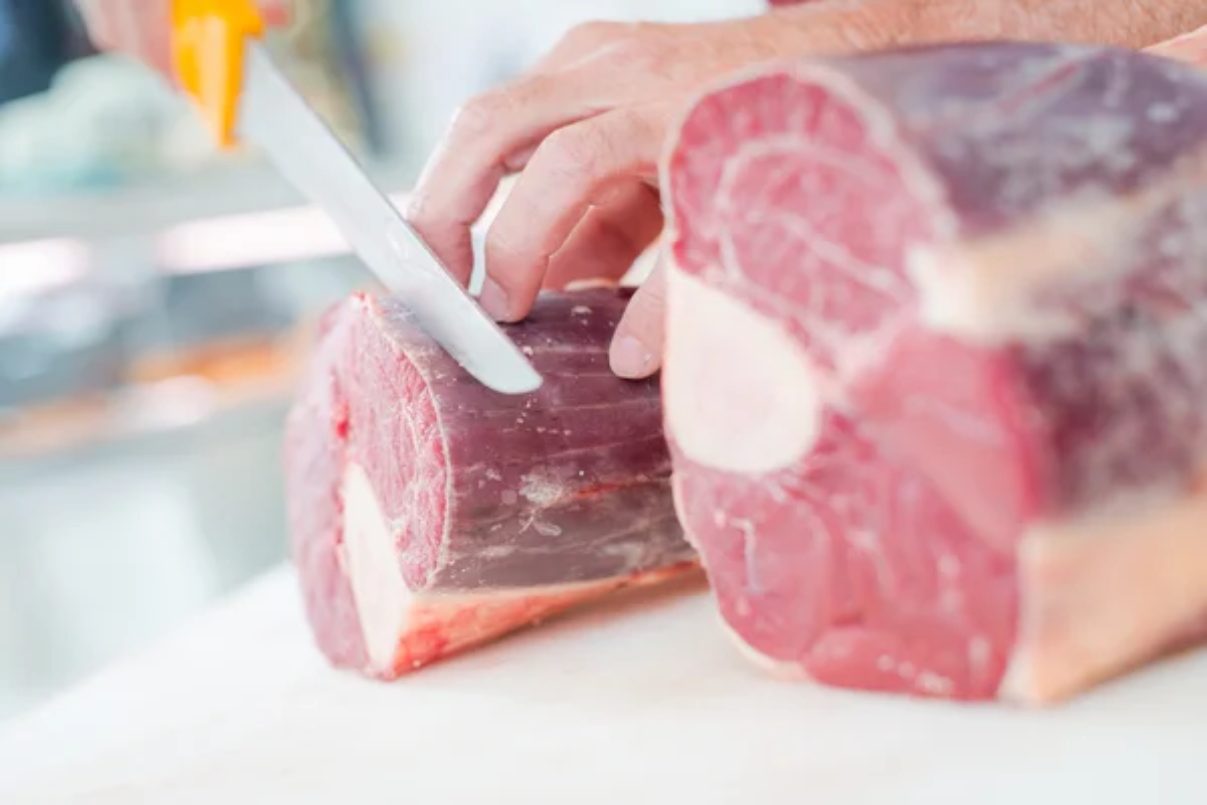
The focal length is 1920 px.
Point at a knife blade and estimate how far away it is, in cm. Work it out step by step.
Pixel: (373, 224)
Opposite edges: (244, 59), (522, 393)
Apparent size = √((522 - 244)² + (393 - 59)²) = 435 px
Physical size ≈ 14.0 cm
Distance = focal length · physical size / apparent size = 1920 · 14.0 / 435 = 61.8 cm
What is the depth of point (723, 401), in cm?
52.3
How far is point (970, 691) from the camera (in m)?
0.50
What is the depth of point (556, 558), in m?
0.60
